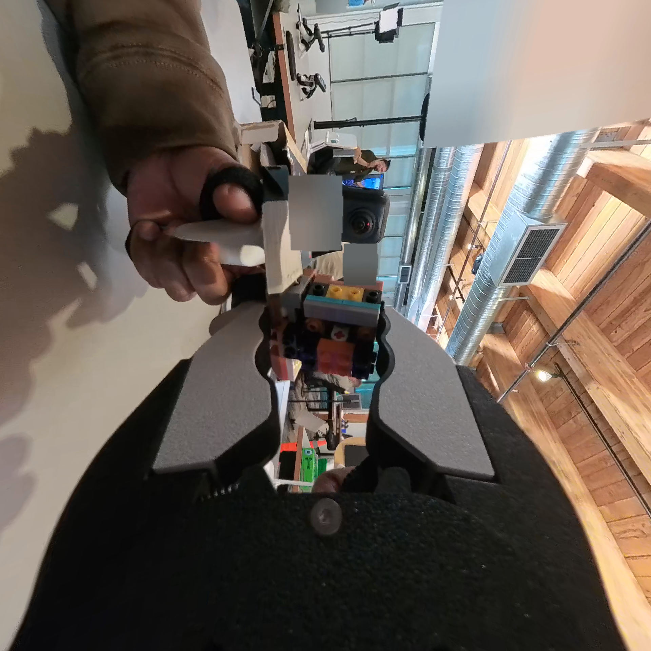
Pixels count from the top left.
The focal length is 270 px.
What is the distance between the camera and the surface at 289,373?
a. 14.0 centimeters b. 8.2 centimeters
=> a
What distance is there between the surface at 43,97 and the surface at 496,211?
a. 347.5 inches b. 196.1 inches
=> b
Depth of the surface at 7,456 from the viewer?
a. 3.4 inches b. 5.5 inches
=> b
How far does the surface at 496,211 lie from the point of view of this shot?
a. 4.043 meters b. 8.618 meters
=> a
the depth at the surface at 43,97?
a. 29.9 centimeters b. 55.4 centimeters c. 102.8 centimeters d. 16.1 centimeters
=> d
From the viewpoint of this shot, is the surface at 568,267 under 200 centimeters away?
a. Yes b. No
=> b
